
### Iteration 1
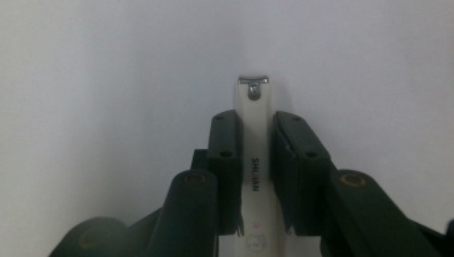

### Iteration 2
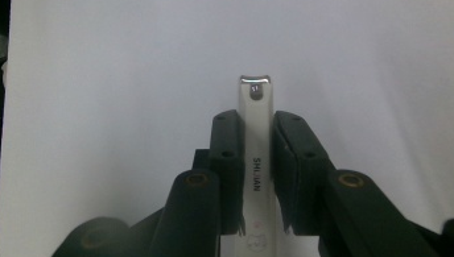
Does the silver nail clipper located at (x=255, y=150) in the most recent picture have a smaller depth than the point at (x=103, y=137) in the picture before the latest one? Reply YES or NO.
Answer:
YES
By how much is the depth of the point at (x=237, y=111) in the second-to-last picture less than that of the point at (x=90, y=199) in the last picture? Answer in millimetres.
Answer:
56 millimetres
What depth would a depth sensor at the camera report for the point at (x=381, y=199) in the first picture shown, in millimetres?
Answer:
~61 millimetres
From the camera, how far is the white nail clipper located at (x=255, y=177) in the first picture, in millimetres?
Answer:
~88 millimetres
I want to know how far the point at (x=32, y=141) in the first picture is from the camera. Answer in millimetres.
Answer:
~122 millimetres
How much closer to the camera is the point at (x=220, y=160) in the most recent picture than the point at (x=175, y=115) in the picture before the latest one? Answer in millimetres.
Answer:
41 millimetres
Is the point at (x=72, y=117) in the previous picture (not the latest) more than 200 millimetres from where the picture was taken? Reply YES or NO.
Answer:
NO
